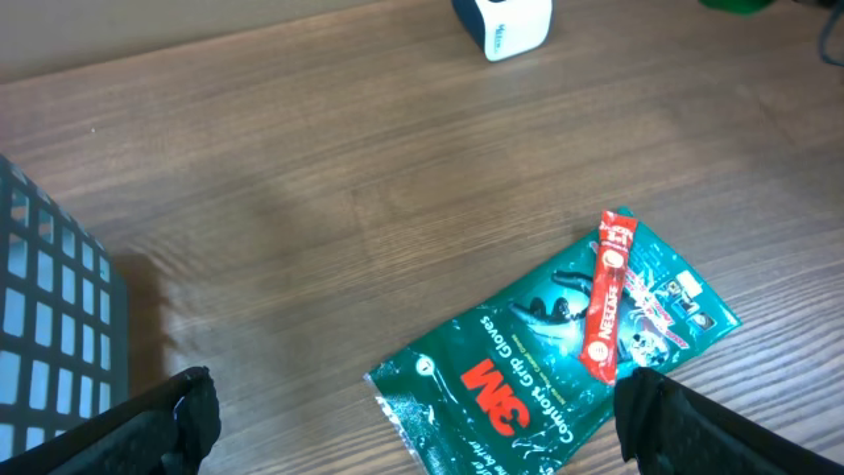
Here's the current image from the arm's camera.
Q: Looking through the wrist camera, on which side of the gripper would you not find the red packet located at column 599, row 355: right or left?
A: left
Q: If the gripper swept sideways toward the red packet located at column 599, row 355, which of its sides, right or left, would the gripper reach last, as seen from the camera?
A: right
